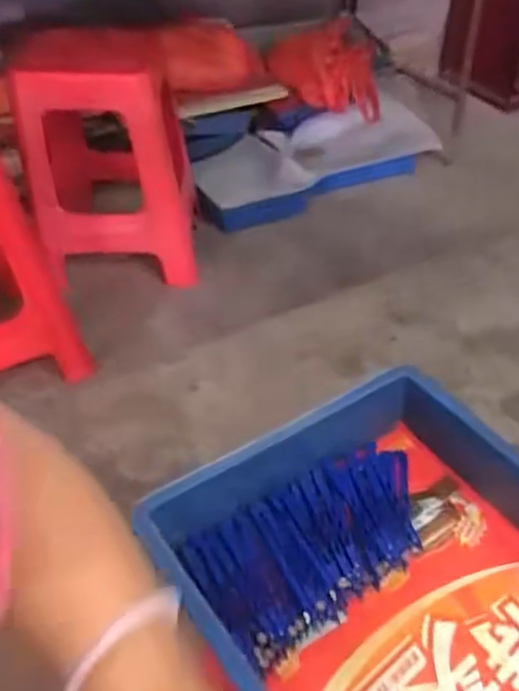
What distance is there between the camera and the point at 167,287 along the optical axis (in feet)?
5.67

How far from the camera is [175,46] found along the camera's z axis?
6.165 ft

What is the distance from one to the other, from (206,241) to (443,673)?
64.37 inches

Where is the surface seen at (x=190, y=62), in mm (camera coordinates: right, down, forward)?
(-173, -761, 1922)

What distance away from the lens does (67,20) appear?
1717 mm

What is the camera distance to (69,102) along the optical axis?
4.787ft

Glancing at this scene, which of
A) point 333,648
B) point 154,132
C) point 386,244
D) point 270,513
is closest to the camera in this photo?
point 333,648

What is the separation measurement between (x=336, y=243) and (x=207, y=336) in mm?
477

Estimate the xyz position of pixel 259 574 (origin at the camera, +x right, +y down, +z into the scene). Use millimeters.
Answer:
(2, 192, 536)

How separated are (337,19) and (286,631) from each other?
7.441 ft

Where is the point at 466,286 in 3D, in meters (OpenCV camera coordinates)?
(0.507, -0.140, 1.561)

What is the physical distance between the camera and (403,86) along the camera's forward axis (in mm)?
2291

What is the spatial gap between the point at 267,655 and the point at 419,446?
257 millimetres

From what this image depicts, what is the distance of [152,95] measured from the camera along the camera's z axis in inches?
58.83

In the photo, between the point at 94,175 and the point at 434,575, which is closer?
the point at 434,575

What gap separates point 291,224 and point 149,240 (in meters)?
0.46

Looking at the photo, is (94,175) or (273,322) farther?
(94,175)

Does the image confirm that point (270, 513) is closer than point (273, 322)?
Yes

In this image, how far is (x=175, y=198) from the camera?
5.411 ft

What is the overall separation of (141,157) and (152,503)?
46.79 inches

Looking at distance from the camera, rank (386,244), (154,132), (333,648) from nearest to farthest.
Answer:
(333,648) < (154,132) < (386,244)

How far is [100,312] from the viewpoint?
1.73 metres

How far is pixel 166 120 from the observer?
1537 millimetres
